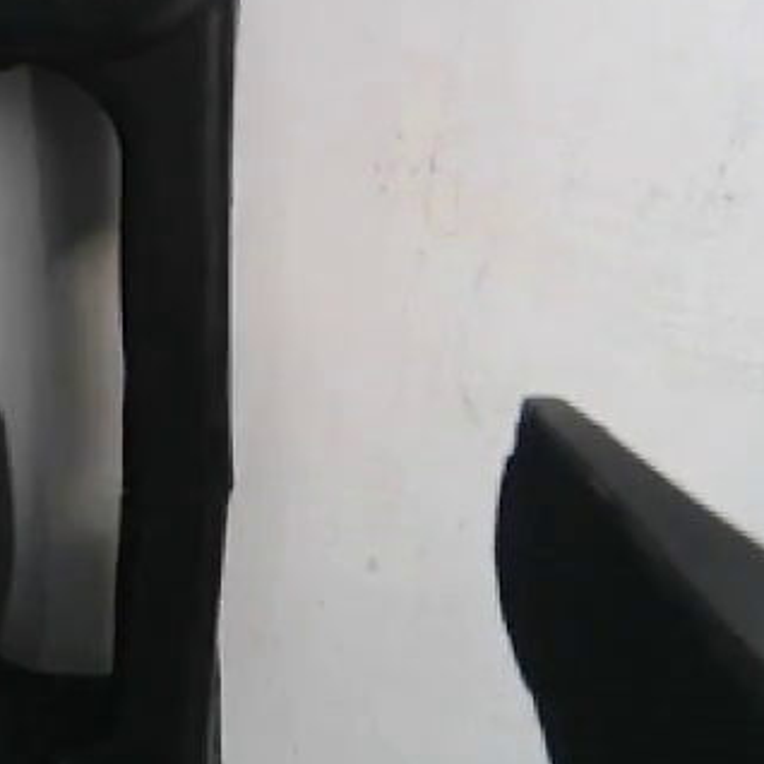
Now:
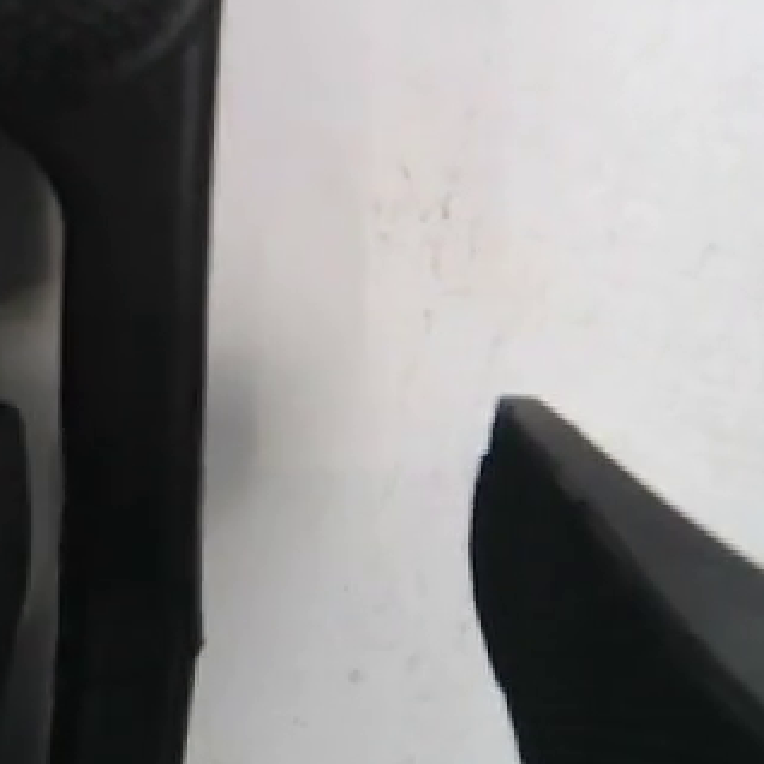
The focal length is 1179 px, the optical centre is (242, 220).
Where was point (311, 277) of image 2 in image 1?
[324, 222]
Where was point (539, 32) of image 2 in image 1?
[502, 18]
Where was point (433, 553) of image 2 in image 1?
[434, 457]
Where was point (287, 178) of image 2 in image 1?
[302, 142]
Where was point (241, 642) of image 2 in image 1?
[275, 534]
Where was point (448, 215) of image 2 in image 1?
[434, 169]
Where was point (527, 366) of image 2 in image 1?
[507, 296]
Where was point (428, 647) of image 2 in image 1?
[433, 539]
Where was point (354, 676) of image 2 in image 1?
[371, 564]
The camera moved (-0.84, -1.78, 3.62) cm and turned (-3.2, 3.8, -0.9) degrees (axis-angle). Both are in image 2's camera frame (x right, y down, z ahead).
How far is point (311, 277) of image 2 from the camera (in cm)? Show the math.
In image 1: (324, 222)
Lens distortion: small
Without the rotation = (324, 222) rotated by (3.2, -3.8, 0.9) degrees = (246, 157)
Shift in y = 157 - 277 = -120 px
Pixels from centre = 157 - 220 = -63 px
Depth = (focal length * move down - pixels from centre * move ahead) / shift = (1179 * (-1.78) - (-63) * 3.62) / (-120) = (-2098.62 - (-228.06)) / (-120) = -1870.56 / (-120) = 15.6 cm
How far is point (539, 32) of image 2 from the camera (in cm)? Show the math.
In image 1: (502, 18)
Lens distortion: small
Without the rotation = (502, 18) rotated by (3.2, -3.8, 0.9) degrees = (427, -44)
Shift in x = 427 - 539 = -112 px
Pixels from centre = 427 - 242 = 185 px
Depth = (focal length * move right - pixels from centre * move ahead) / shift = (1179 * (-0.84) - 185 * 3.62) / (-112) = (-990.36 - 669.7) / (-112) = -1660.06 / (-112) = 14.8 cm
